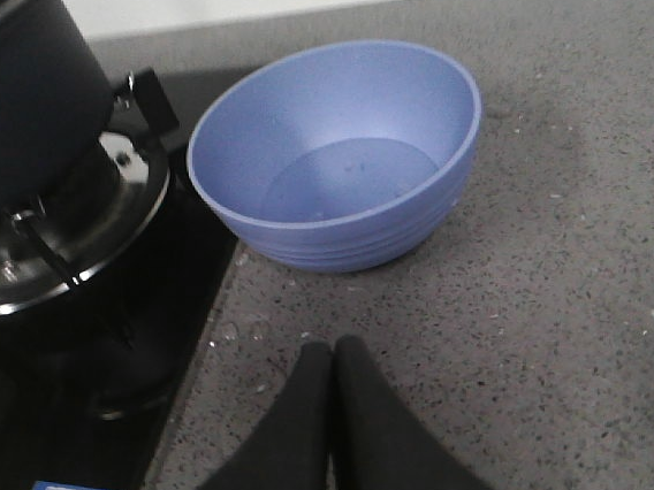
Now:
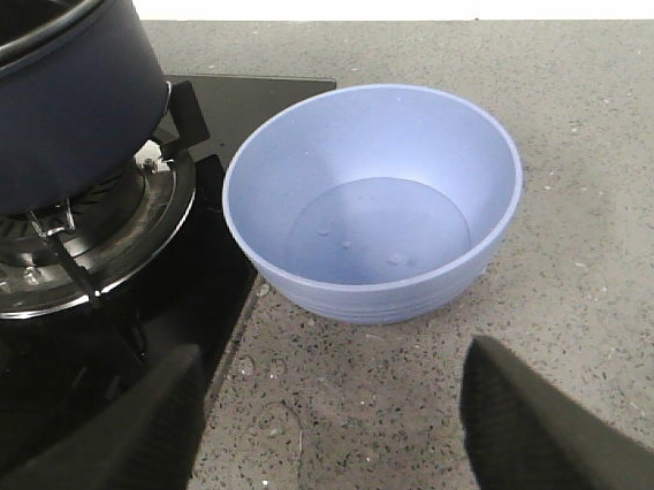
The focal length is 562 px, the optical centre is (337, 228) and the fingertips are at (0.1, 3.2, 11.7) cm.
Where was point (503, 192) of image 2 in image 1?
[465, 123]
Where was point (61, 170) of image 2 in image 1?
[11, 164]
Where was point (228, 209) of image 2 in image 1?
[194, 174]
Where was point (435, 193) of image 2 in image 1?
[405, 145]
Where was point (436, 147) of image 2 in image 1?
[400, 99]
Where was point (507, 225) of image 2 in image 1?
[471, 145]
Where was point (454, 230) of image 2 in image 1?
[423, 172]
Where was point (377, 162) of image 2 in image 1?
[345, 124]
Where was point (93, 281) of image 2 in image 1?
[72, 268]
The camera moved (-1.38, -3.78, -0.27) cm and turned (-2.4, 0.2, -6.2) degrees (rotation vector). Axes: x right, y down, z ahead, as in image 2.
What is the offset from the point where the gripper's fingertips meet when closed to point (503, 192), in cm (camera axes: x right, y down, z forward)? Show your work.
Same point in image 1: (465, 123)
Lens distortion: small
Without the rotation = (465, 123) rotated by (2.4, -0.2, 6.2) degrees = (476, 113)
Parallax in y = 113 − 192 = -79 px
Pixels from centre = 113 − 228 = -115 px
Depth = (focal length × move down − pixels from centre × move ahead) / parallax = (562 × (-3.78) − (-115) × (-0.27)) / (-79) = (-2124.36 − 31.05) / (-79) = -2155.41 / (-79) = 27.3 cm
Right of the camera = (x − centre x) × depth / focal length = (503 − 337) × 27.3 / 562 = 8.1 cm
Down from the camera = (y − centre y) × depth / focal length = (192 − 228) × 27.3 / 562 = -1.7 cm
From the fingertips = (right, down, depth) − fingertips = (8.1, -1.7, 27.3) − (0.1, 3.2, 11.7) = (8.0, -4.9, 15.6) cm
If I closed now, would that point be between the fingertips? no
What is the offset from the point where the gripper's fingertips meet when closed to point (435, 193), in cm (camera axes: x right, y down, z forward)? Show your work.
Same point in image 1: (405, 145)
Lens distortion: small
Without the rotation = (405, 145) rotated by (2.4, -0.2, 6.2) degrees = (413, 129)
Parallax in y = 129 − 193 = -64 px
Pixels from centre = 129 − 228 = -99 px
Depth = (focal length × move down − pixels from centre × move ahead) / parallax = (562 × (-3.78) − (-99) × (-0.27)) / (-64) = (-2124.36 − 26.73) / (-64) = -2151.09 / (-64) = 33.6 cm
Right of the camera = (x − centre x) × depth / focal length = (435 − 337) × 33.6 / 562 = 5.9 cm
Down from the camera = (y − centre y) × depth / focal length = (193 − 228) × 33.6 / 562 = -2.1 cm
From the fingertips = (right, down, depth) − fingertips = (5.9, -2.1, 33.6) − (0.1, 3.2, 11.7) = (5.8, -5.3, 21.9) cm
If I closed now, would that point be between the fingertips? no
